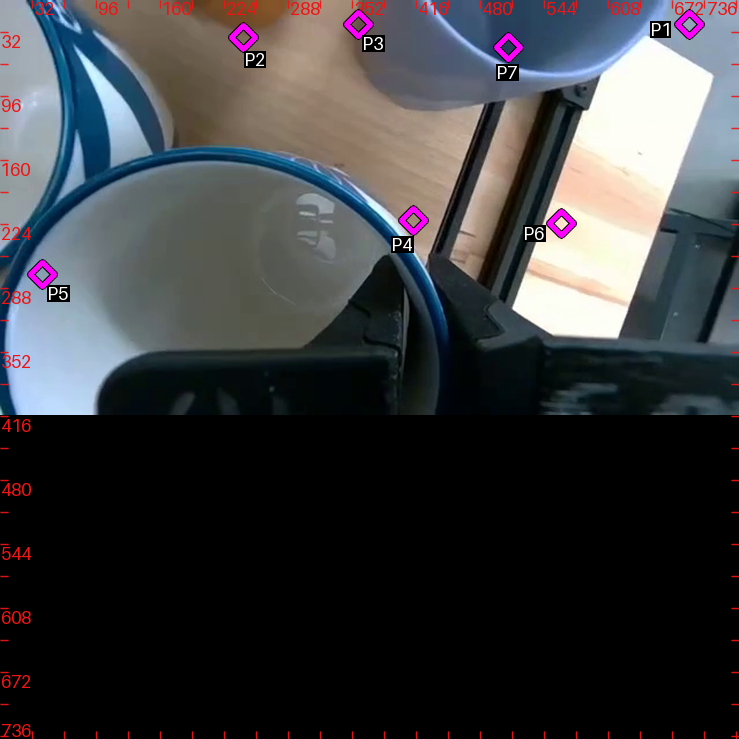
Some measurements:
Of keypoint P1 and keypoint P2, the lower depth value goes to keypoint P2.
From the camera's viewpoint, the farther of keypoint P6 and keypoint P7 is keypoint P6.
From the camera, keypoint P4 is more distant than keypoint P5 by 11.7 centimeters.
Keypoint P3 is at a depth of 17.4 centimeters.
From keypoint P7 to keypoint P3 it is 7.4 centimeters.
